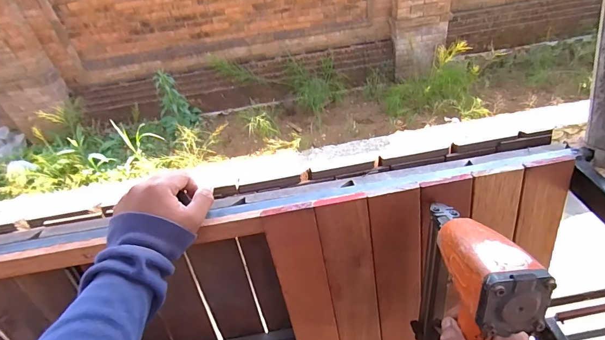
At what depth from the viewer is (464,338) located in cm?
32.2

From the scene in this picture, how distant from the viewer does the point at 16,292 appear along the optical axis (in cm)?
54.3

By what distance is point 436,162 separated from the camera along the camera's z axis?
18.67 inches

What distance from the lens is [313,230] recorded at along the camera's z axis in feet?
1.420

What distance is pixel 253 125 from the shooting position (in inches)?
108.62

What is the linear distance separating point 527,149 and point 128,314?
525mm

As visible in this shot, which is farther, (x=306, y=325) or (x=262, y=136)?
(x=262, y=136)

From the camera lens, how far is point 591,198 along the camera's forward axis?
40.3 centimetres

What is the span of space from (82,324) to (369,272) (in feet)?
1.073

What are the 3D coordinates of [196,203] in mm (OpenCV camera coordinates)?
(-123, 39, 416)

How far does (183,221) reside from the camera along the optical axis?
0.402 metres

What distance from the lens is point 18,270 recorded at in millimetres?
452

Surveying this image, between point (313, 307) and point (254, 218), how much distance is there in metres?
0.174

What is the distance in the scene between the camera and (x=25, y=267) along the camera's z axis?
1.482ft

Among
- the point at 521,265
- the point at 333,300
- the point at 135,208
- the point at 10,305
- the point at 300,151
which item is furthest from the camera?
the point at 300,151

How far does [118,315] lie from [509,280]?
0.334 metres

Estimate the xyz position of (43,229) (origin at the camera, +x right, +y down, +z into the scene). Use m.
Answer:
(-0.336, 0.078, 0.477)

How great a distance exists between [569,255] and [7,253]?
96.9 centimetres

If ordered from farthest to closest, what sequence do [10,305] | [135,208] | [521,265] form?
[10,305], [135,208], [521,265]

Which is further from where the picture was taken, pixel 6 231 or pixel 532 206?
pixel 6 231

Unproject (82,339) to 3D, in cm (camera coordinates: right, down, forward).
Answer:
(-18.0, 14.0, 29.6)
